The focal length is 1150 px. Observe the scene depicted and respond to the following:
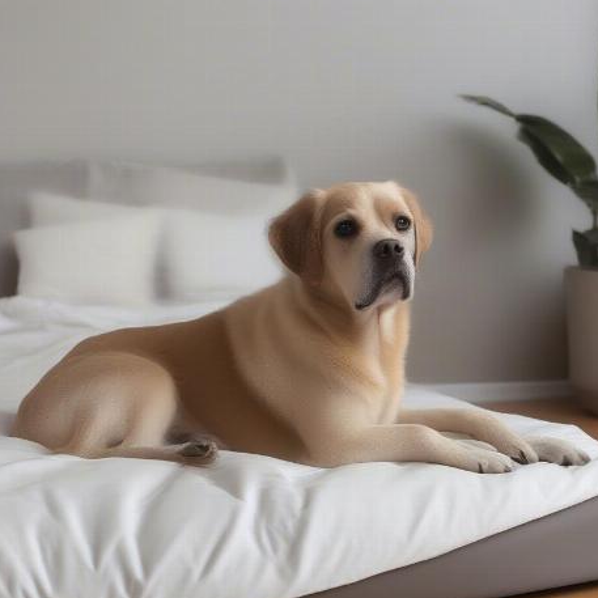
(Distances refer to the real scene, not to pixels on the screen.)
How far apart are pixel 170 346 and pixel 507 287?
2.35 meters

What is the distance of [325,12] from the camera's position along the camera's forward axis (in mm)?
3999

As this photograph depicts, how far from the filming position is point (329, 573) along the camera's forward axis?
5.85 feet

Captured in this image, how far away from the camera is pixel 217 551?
5.62ft

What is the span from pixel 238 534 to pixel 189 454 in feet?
0.81

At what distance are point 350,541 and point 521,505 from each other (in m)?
0.34

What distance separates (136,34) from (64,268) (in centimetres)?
86

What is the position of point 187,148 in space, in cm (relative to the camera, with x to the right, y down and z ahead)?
(-37, -50, 386)

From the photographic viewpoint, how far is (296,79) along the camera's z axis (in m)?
3.99

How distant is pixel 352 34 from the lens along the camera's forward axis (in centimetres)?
405

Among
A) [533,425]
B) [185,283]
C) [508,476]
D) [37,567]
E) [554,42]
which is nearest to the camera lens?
[37,567]

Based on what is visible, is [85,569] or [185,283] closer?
[85,569]

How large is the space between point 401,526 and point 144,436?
20.6 inches

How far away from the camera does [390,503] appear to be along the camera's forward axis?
1.87m

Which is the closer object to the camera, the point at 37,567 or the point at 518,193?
the point at 37,567

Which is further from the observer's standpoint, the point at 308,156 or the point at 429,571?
the point at 308,156

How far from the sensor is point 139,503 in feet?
5.84

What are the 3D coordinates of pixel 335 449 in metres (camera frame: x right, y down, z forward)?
(0.07, 0.27, 2.08)

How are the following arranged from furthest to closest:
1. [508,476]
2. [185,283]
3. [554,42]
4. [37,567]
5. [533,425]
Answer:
[554,42]
[185,283]
[533,425]
[508,476]
[37,567]

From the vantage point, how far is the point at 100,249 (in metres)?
3.51

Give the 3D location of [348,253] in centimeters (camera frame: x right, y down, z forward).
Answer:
(9, -8, 212)

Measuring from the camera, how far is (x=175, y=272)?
11.7 ft

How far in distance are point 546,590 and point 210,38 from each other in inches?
94.1
